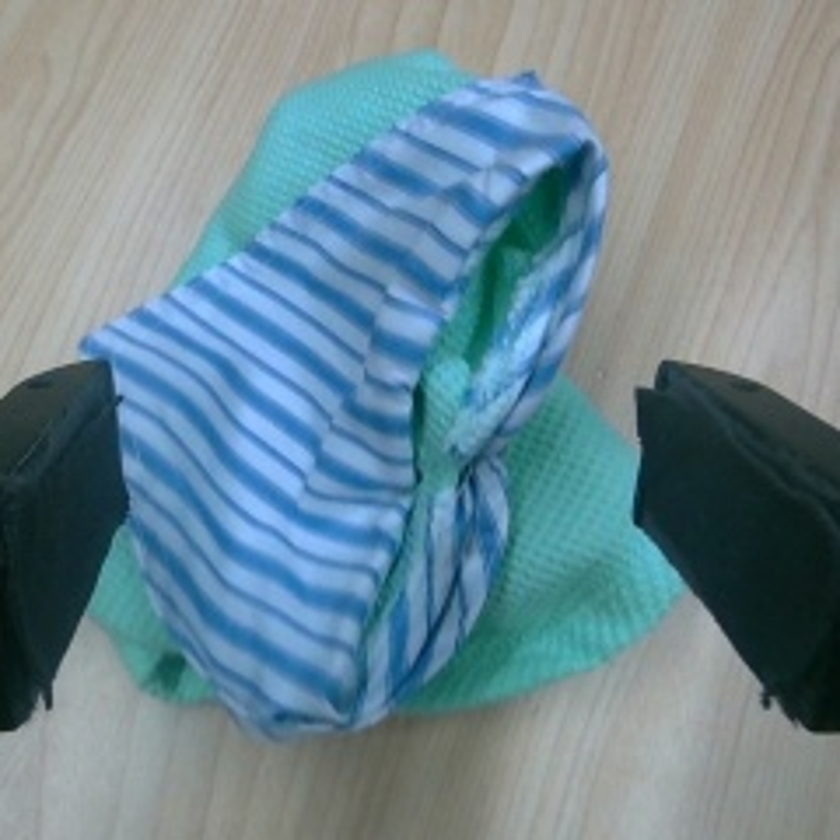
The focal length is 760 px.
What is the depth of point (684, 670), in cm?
16.8
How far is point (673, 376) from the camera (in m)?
0.098
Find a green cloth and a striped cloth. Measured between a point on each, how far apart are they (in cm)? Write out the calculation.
Green cloth: at (586, 586), depth ≈ 15.4 cm
Striped cloth: at (323, 530), depth ≈ 16.2 cm
Gap across the image ≈ 5.4 cm
Depth gap = 16.2 − 15.4 = 0.8 cm
Straight-line distance = √(gap across the image² + depth gap²) = √(5.4² + 0.8²) = 5.5 cm
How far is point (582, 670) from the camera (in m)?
0.171
